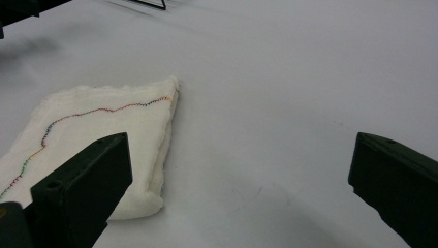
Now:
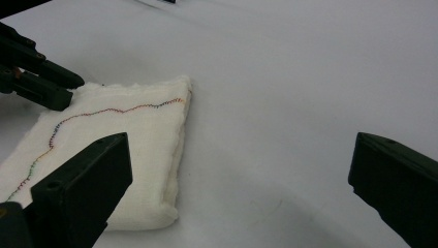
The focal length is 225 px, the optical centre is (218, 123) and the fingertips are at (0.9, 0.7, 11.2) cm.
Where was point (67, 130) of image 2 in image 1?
[59, 130]
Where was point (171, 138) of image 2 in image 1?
[158, 134]
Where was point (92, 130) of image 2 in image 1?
[83, 129]
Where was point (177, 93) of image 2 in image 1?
[164, 92]
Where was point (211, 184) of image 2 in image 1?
[195, 175]
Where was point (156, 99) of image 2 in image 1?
[144, 98]
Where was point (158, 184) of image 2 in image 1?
[143, 174]
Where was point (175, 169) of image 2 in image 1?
[161, 162]
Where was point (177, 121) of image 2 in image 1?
[163, 118]
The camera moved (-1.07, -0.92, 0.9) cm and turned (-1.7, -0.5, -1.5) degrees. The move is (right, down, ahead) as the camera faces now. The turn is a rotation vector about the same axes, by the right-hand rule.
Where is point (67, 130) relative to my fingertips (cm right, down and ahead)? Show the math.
Same point in image 1: (59, 130)
Lens distortion: small
Without the rotation = (59, 130) rotated by (1.7, 0.5, 1.5) degrees = (62, 119)
Parallax in y = 119 − 130 = -11 px
Pixels from centre = 119 − 123 = -4 px
Depth = (focal length × move down − pixels from centre × move ahead) / parallax = (225 × (-0.92) − (-4) × 0.9) / (-11) = (-207 − (-3.6)) / (-11) = -203.4 / (-11) = 18.5 cm
Right of the camera = (x − centre x) × depth / focal length = (67 − 218) × 18.5 / 225 = -12.4 cm
Down from the camera = (y − centre y) × depth / focal length = (130 − 123) × 18.5 / 225 = 0.6 cm
From the fingertips = (right, down, depth) − fingertips = (-12.4, 0.6, 18.5) − (0.9, 0.7, 11.2) = (-13.3, -0.1, 7.3) cm
Would closing now pinch that exact spot? no
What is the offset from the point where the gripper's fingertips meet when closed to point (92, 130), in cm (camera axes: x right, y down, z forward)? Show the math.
Same point in image 1: (83, 129)
Lens distortion: small
Without the rotation = (83, 129) rotated by (1.7, 0.5, 1.5) degrees = (86, 119)
Parallax in y = 119 − 130 = -11 px
Pixels from centre = 119 − 123 = -4 px
Depth = (focal length × move down − pixels from centre × move ahead) / parallax = (225 × (-0.92) − (-4) × 0.9) / (-11) = (-207 − (-3.6)) / (-11) = -203.4 / (-11) = 18.5 cm
Right of the camera = (x − centre x) × depth / focal length = (92 − 218) × 18.5 / 225 = -10.4 cm
Down from the camera = (y − centre y) × depth / focal length = (130 − 123) × 18.5 / 225 = 0.6 cm
From the fingertips = (right, down, depth) − fingertips = (-10.4, 0.6, 18.5) − (0.9, 0.7, 11.2) = (-11.3, -0.1, 7.3) cm
Would closing now pinch that exact spot? no
